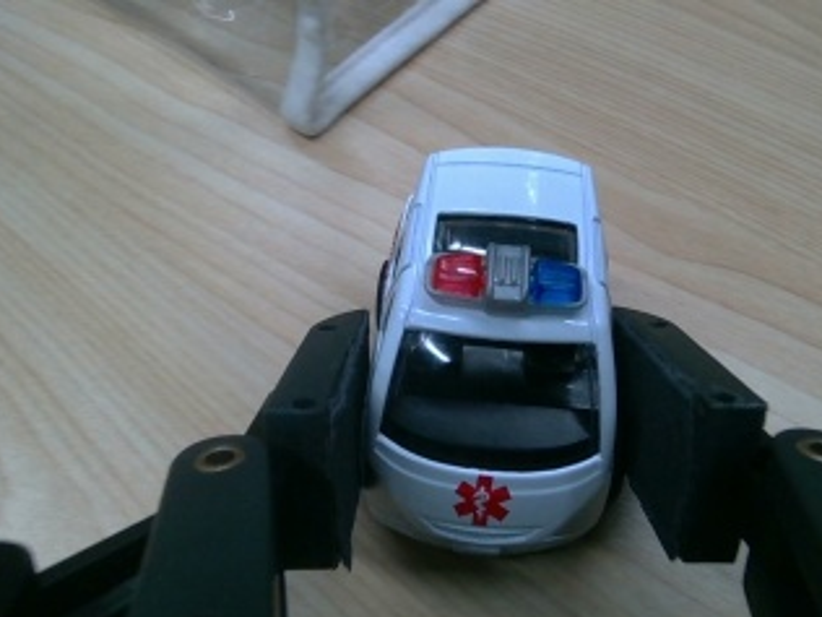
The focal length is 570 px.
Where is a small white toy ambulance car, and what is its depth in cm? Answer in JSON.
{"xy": [490, 433], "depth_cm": 7.6}
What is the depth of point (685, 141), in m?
0.149
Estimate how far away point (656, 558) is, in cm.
9.8
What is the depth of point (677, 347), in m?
0.080
